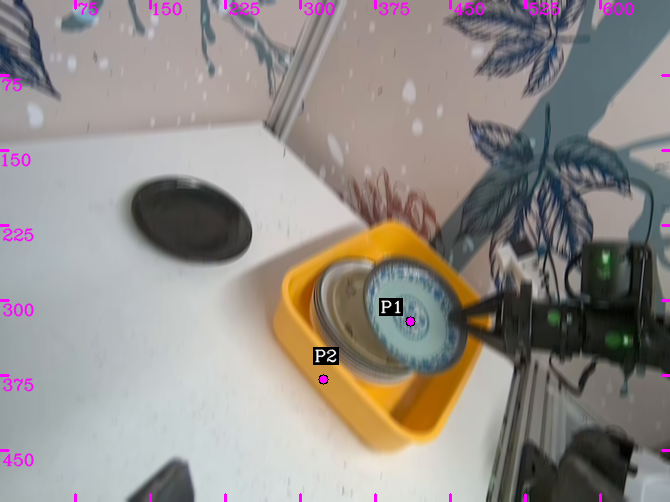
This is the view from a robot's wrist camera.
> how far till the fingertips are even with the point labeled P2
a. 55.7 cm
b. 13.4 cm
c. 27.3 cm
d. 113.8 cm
c
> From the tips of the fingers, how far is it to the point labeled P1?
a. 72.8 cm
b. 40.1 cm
b
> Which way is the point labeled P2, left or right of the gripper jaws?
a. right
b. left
b
